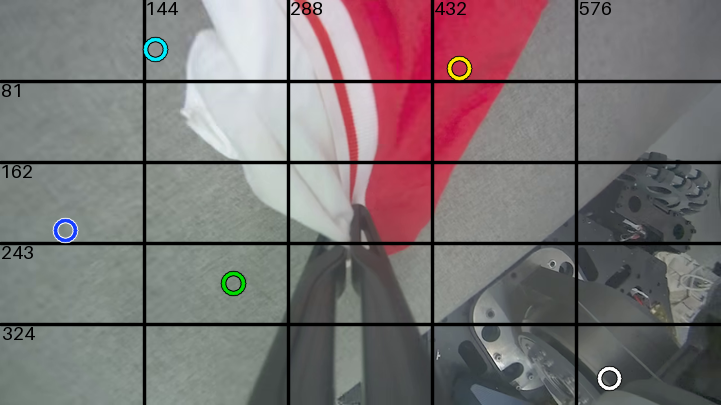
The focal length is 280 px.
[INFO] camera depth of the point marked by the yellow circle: 136 mm
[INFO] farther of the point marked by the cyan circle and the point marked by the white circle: the point marked by the white circle
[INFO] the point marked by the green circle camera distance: 134 mm
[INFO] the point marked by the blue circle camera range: 118 mm
